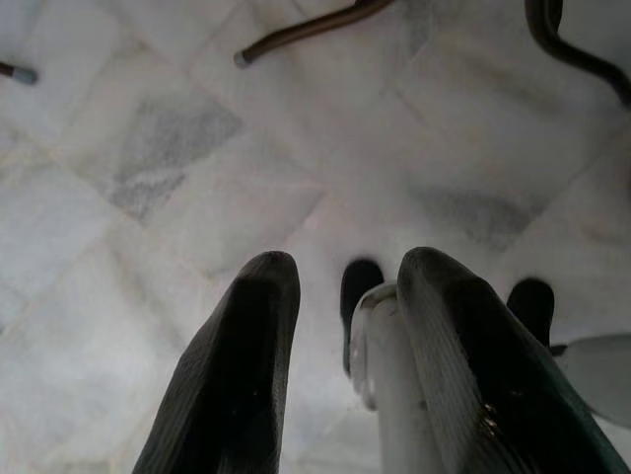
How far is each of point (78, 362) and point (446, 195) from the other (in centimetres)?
70.7

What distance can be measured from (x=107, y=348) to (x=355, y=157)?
0.548 metres

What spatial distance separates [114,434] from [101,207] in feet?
1.325

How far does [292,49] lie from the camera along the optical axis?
677 mm

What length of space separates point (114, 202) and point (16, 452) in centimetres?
48.6

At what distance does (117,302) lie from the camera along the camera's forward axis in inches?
27.80

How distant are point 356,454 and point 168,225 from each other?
50.8 cm

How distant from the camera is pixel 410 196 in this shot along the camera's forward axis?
0.669m

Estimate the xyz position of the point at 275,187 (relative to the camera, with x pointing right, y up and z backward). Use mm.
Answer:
(-73, 83, -684)

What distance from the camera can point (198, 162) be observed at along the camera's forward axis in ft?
2.273

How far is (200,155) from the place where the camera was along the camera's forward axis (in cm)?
69.2

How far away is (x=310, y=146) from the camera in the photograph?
67.8 centimetres

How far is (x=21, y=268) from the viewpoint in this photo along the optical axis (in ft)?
2.360

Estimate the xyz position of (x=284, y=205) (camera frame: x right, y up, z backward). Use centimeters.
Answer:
(-5.8, 5.1, -68.3)

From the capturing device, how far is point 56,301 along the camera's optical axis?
71.5cm

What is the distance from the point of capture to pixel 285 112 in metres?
0.680

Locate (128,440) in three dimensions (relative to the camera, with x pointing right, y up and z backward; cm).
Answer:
(-33.6, -36.3, -70.7)

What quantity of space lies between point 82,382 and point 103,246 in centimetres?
24.7
